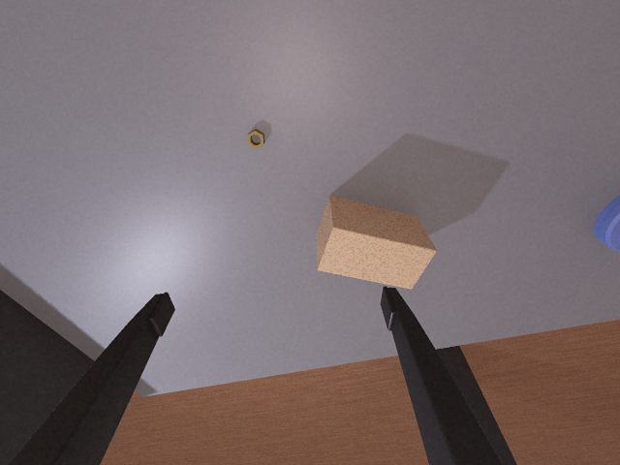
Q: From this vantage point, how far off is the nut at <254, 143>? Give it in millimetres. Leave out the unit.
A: 290
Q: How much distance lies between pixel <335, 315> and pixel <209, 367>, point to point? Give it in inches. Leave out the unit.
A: 11.2
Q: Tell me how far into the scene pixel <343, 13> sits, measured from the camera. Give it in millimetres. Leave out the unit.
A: 233
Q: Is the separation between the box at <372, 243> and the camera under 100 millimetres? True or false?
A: false
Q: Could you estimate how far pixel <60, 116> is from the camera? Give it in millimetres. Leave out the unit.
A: 281
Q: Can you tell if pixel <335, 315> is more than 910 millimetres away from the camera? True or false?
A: false
